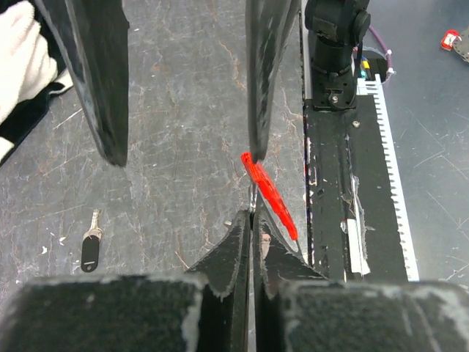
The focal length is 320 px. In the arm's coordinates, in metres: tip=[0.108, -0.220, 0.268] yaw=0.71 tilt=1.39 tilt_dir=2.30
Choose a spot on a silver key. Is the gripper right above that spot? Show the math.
Silver key: pixel (94, 231)
Spot straight below the gripper: (269, 299)
Error right in the image: about -0.235 m
Error up in the image: about 0.089 m
Image right, in the arm's axes = (cos(yaw), sin(yaw)) = (cos(0.71), sin(0.71)) = (0.758, 0.652)
Image up, in the arm's axes = (-sin(yaw), cos(yaw)) = (-0.652, 0.758)
Move = error right * image right + error up * image up = -0.235 * (0.758, 0.652) + 0.089 * (-0.652, 0.758) = (-0.236, -0.086) m
Target = tip + move = (0.108, -0.220) + (-0.236, -0.086) = (-0.128, -0.306) m
Distance to move = sqrt((-0.236)^2 + (-0.086)^2) = 0.251 m
Lined up (within 0.02 m)? 0.251 >= 0.02, so no
